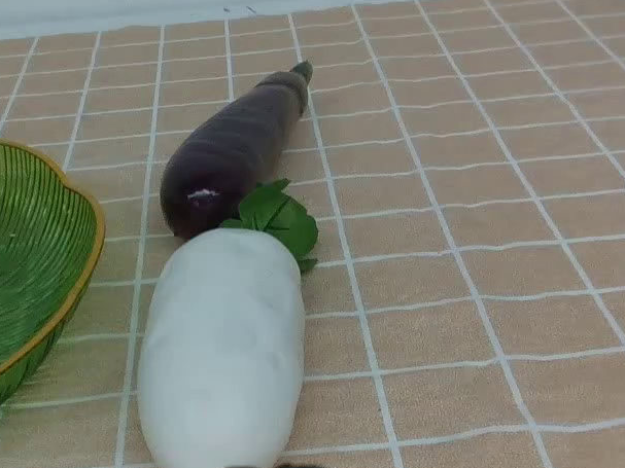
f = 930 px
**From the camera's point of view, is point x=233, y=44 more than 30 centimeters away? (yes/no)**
Yes.

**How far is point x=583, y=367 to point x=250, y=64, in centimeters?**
35.5 centimeters.

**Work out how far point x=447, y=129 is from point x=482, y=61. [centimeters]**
9.8 centimeters.

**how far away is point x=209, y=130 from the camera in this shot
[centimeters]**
46.1 centimeters.

